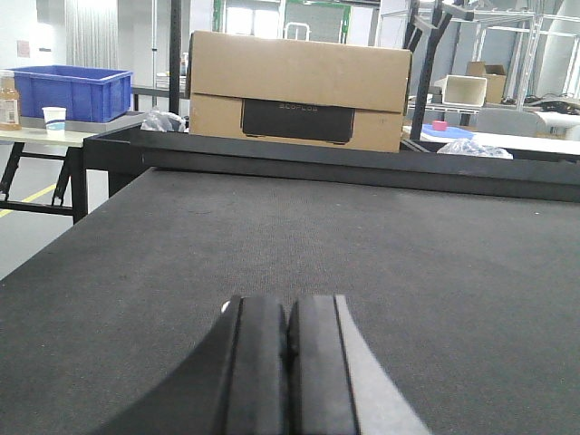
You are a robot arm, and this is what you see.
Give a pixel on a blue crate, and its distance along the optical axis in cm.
[75, 91], 140.5 cm
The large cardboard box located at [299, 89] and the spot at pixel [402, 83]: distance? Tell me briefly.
About 21.7 cm.
